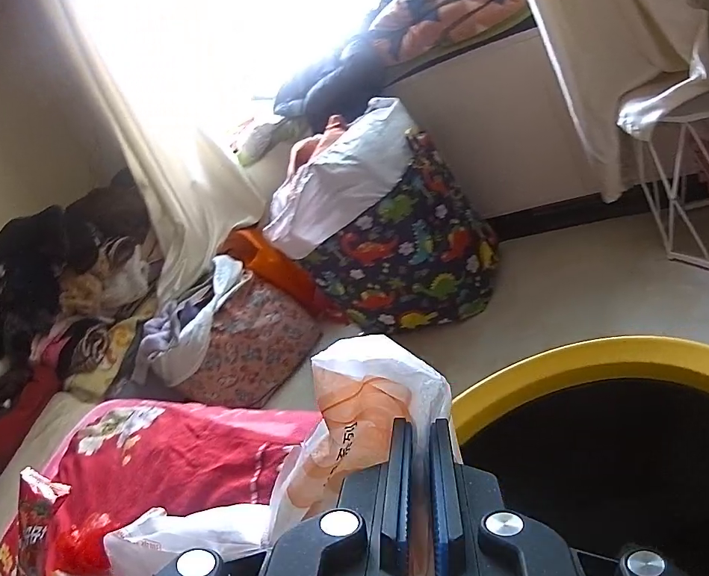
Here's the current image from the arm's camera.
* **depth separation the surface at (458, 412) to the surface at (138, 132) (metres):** 1.33
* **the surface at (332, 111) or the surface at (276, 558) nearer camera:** surface at (276, 558)
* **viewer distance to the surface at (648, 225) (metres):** 1.13
